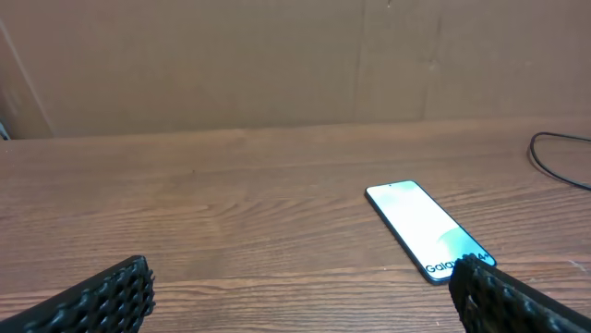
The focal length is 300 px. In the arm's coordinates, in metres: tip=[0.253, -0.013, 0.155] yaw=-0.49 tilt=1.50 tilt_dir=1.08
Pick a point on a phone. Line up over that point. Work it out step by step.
Phone: at (436, 241)
Spot straight below the gripper: below the picture
Error right in the picture: about 0.148 m
Error up in the picture: about 0.171 m
Picture right, in the arm's axes = (cos(yaw), sin(yaw)) = (cos(-0.49), sin(-0.49)) = (0.882, -0.471)
Picture up, in the arm's axes = (-sin(yaw), cos(yaw)) = (0.471, 0.882)
Move = error right * picture right + error up * picture up = 0.148 * (0.882, -0.471) + 0.171 * (0.471, 0.882) = (0.211, 0.081) m
Target = tip + move = (0.253, -0.013) + (0.211, 0.081) = (0.464, 0.068) m
Length of the move = sqrt(0.211^2 + 0.081^2) = 0.226 m
Lined up already (within 0.02 m)? 0.226 >= 0.02, so no
